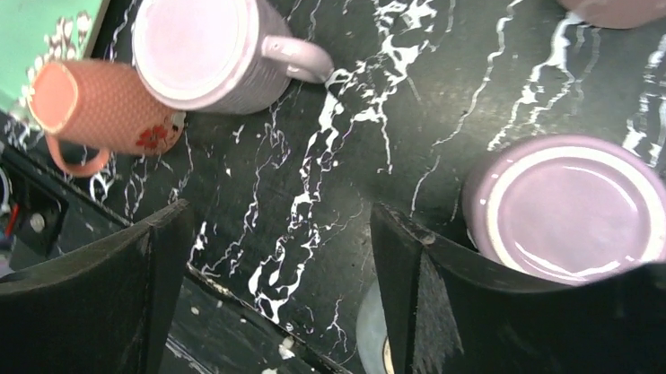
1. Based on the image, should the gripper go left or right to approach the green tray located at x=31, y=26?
Left.
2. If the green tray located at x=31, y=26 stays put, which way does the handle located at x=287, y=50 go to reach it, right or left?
Left.
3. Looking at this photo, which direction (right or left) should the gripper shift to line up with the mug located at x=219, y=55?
Left.
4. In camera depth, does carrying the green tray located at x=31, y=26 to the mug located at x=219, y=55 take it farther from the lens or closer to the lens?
Closer.
